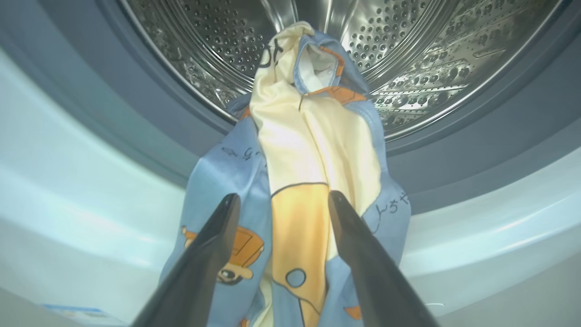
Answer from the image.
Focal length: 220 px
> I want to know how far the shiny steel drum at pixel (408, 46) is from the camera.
roughly 380 millimeters
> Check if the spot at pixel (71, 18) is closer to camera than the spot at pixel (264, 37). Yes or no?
yes
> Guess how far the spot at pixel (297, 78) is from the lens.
roughly 152 millimeters
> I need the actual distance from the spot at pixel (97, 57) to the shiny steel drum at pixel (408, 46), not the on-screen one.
roughly 432 millimeters
